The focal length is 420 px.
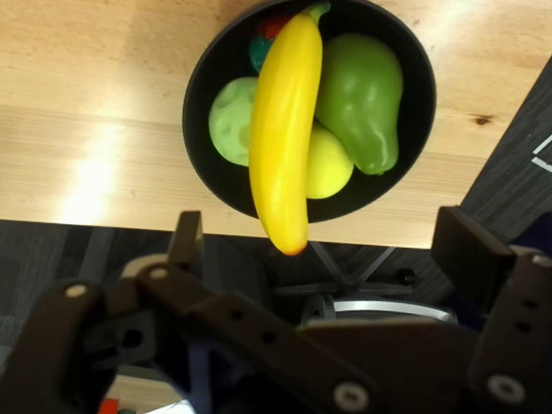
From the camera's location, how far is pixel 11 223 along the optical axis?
1.494 metres

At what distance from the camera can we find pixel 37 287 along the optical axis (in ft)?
5.687

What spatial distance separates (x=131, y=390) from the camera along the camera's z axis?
99.3 centimetres

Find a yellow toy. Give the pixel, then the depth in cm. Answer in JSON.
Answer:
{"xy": [328, 165], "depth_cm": 30.1}

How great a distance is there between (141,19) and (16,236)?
5.027 feet

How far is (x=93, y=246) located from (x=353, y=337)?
1.261m

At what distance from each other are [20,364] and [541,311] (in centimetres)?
10.6

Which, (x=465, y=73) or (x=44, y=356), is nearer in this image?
(x=44, y=356)

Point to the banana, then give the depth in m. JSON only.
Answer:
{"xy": [283, 137], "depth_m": 0.238}

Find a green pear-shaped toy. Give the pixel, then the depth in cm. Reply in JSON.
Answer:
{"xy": [361, 98], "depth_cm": 26.9}

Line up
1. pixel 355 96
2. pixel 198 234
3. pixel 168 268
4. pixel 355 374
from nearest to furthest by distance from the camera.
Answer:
1. pixel 355 374
2. pixel 168 268
3. pixel 198 234
4. pixel 355 96

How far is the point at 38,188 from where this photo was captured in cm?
38.0

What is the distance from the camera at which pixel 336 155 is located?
30.0 centimetres

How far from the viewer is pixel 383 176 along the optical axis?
324mm

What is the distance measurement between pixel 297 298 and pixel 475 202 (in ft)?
2.459

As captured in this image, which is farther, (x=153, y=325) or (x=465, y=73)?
(x=465, y=73)

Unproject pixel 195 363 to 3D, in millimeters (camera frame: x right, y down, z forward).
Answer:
(-20, 38, 102)

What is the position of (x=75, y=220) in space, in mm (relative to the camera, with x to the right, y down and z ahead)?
(-196, 13, 406)

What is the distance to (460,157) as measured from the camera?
1.258 ft

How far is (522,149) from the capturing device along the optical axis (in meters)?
1.422
